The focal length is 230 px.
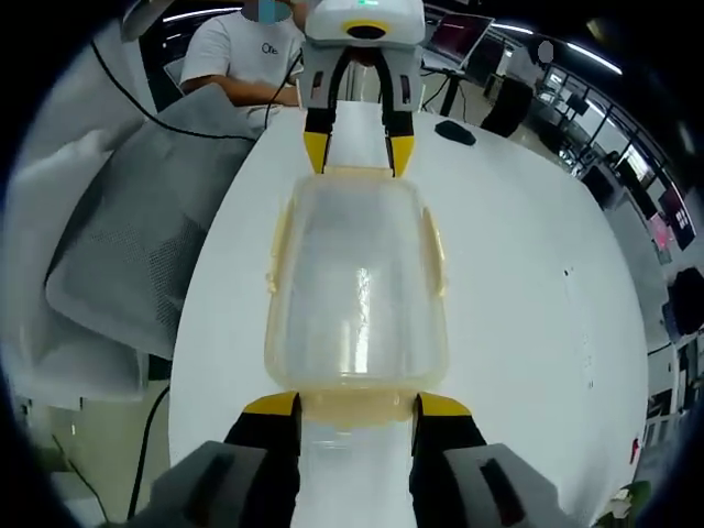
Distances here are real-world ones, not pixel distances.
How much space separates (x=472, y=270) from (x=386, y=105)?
22.2 cm

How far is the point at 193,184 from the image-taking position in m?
0.275

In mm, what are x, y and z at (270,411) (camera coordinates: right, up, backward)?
(-35, -55, -82)

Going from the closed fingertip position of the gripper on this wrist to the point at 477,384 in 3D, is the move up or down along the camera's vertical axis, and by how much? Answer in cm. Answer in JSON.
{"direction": "down", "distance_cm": 6.0}

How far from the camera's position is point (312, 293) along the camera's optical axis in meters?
0.201

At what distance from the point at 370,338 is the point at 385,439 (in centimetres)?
10.7

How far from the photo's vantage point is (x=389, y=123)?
0.161 metres

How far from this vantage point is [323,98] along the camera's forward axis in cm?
14.8

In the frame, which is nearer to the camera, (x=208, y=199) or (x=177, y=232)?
(x=177, y=232)

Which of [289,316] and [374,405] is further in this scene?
[289,316]

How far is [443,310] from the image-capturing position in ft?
0.809

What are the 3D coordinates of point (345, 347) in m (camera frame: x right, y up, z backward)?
(-0.006, -0.053, -0.180)

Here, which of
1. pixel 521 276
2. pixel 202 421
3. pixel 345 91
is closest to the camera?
pixel 202 421

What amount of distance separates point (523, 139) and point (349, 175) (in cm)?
408.9

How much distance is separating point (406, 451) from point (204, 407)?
0.689 feet

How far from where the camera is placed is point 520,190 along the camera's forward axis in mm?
382

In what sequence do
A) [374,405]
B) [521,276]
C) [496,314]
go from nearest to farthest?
[374,405], [496,314], [521,276]

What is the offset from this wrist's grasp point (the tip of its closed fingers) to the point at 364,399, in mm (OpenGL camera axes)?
(-5, -8, 17)

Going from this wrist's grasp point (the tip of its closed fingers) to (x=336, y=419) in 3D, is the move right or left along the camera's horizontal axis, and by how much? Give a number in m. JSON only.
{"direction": "left", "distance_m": 0.021}

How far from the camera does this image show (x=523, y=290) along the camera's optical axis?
0.268 meters

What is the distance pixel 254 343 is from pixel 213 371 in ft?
0.186

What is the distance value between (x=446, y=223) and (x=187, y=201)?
384 millimetres

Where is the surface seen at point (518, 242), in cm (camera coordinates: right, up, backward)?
(27.3, 6.2, -30.9)

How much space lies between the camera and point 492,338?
9.27 inches

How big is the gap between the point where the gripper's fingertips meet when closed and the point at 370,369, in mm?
47

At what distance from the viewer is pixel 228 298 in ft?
0.766

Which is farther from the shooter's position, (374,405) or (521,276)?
(521,276)
